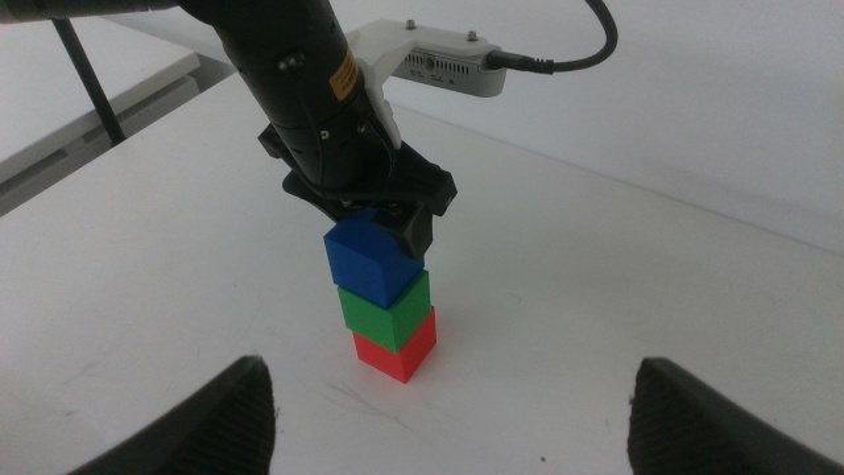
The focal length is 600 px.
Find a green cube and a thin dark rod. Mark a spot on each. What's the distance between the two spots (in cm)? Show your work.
Green cube: pixel (385, 325), depth: about 44.1 cm
Thin dark rod: pixel (71, 45), depth: about 70.5 cm
Gap in the image plane: about 48.3 cm
Depth gap = 70.5 - 44.1 = 26.4 cm
Straight-line distance = sqrt(gap in the image plane^2 + depth gap^2) = sqrt(48.3^2 + 26.4^2) = 55.0 cm
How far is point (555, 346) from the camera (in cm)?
52.7
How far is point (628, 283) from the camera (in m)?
0.574
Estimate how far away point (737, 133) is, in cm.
56.2
